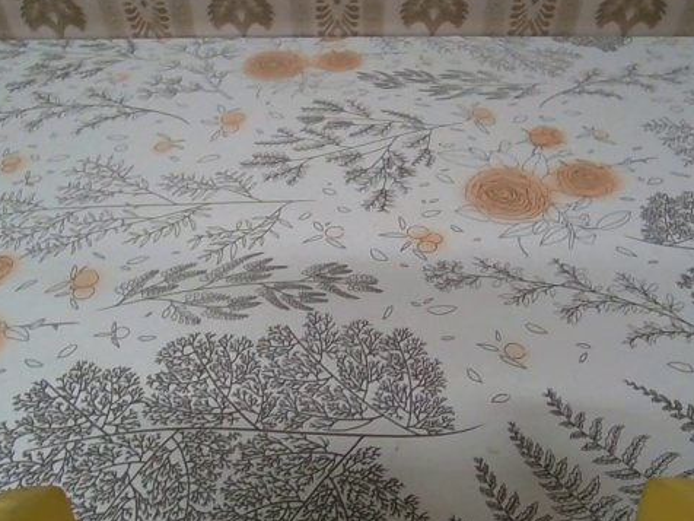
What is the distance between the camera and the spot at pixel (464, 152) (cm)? 29.8 cm.
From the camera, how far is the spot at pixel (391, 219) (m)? 0.261 m.
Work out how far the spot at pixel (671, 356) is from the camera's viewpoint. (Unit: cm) 20.4 cm.
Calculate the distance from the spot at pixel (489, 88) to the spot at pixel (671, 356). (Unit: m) 0.199 m.
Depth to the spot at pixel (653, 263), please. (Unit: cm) 23.8 cm.
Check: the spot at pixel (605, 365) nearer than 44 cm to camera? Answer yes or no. Yes.
